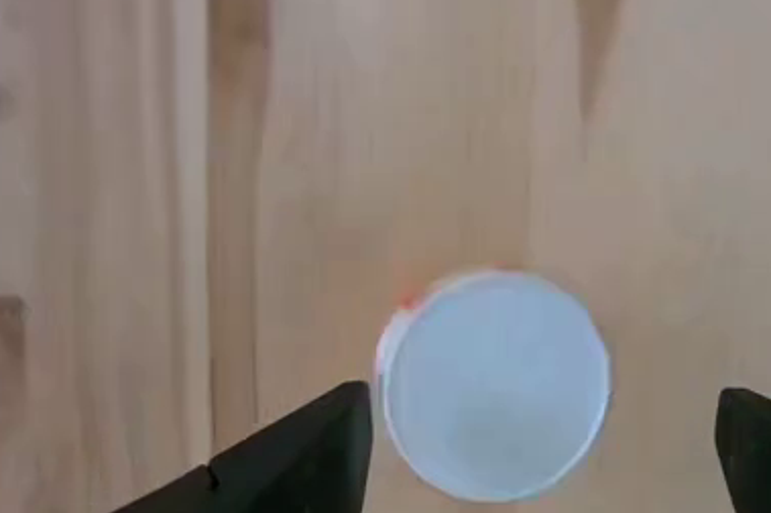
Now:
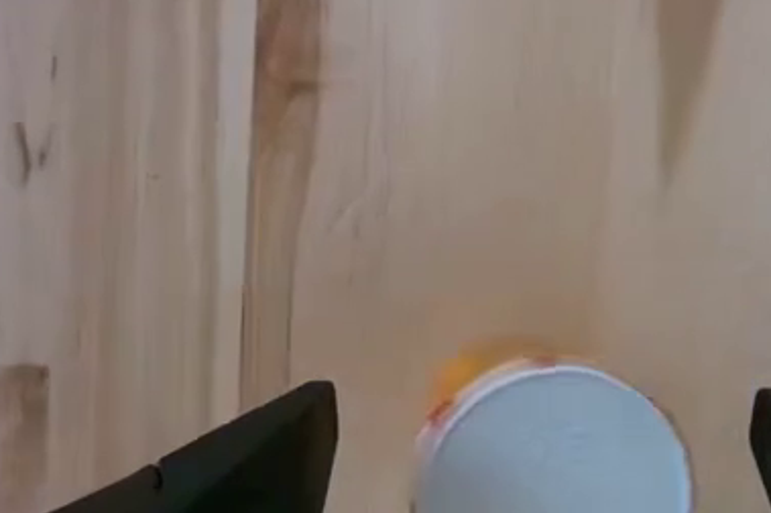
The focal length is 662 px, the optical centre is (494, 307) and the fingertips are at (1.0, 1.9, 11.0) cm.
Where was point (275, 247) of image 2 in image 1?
[236, 185]
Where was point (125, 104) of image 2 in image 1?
[84, 45]
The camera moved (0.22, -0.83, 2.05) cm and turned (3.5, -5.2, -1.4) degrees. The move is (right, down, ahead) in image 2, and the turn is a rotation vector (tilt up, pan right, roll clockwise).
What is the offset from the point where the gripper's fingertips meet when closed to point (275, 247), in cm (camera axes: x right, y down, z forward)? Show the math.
Same point in image 1: (236, 185)
Lens distortion: small
With the camera's turn undone = (236, 185) rotated by (-3.5, 5.2, 1.4) degrees = (307, 224)
Disparity in x = 307 - 275 = 32 px
Pixels from centre = 307 - 494 = -187 px
Depth = (focal length × move right - pixels from centre × move ahead) / disparity = (662 × 0.22 - (-187) × 2.05) / 32 = (145.64 - (-383.35)) / 32 = 528.99 / 32 = 16.5 cm
Right of the camera = (x - centre x) × depth / focal length = (275 - 494) × 16.5 / 662 = -5.5 cm
Down from the camera = (y - centre y) × depth / focal length = (247 - 307) × 16.5 / 662 = -1.5 cm
Offset = (right, down, depth) - fingertips = (-5.5, -1.5, 16.5) - (1.0, 1.9, 11.0) = (-6.5, -3.4, 5.5) cm
Is that point where the fingertips would close? no
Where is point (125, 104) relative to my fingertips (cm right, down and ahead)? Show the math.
Same point in image 1: (84, 45)
Lens distortion: small
With the camera's turn undone = (84, 45) rotated by (-3.5, 5.2, 1.4) degrees = (176, 94)
Disparity in x = 176 - 125 = 51 px
Pixels from centre = 176 - 494 = -318 px
Depth = (focal length × move right - pixels from centre × move ahead) / disparity = (662 × 0.22 - (-318) × 2.05) / 51 = (145.64 - (-651.9)) / 51 = 797.54 / 51 = 15.6 cm
Right of the camera = (x - centre x) × depth / focal length = (125 - 494) × 15.6 / 662 = -8.7 cm
Down from the camera = (y - centre y) × depth / focal length = (104 - 307) × 15.6 / 662 = -4.8 cm
Offset = (right, down, depth) - fingertips = (-8.7, -4.8, 15.6) - (1.0, 1.9, 11.0) = (-9.7, -6.7, 4.6) cm
Is that point where the fingertips would close? no
